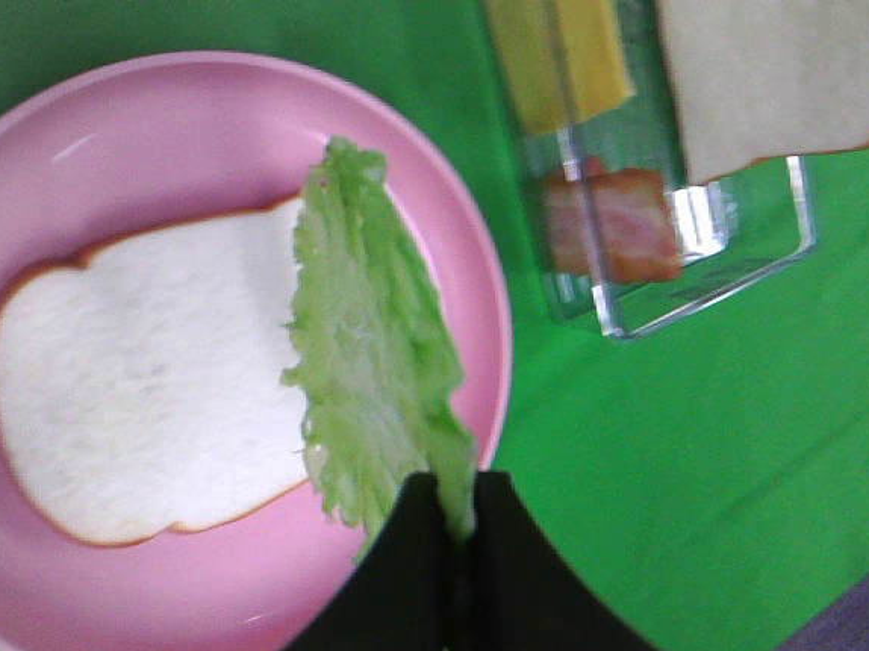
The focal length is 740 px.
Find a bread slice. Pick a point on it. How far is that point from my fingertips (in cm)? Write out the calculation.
Where the fingertips would meet: pixel (450, 526), depth ≈ 12.1 cm
Bread slice: pixel (146, 415), depth ≈ 24.1 cm
Forward = object depth − fingertip depth = 24.1 − 12.1 = 12.0 cm
Right of the fingertips ≈ -9.8 cm
Down from the fingertips ≈ -0.4 cm
Straight-line distance = √(forward² + right² + down²) = √(12.0² + (-9.8)² + (-0.4)²) = 15.5 cm
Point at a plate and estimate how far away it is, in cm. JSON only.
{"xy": [156, 140], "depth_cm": 25.2}
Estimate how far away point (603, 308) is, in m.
0.31
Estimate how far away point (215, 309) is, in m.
0.25
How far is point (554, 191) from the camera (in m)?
0.32
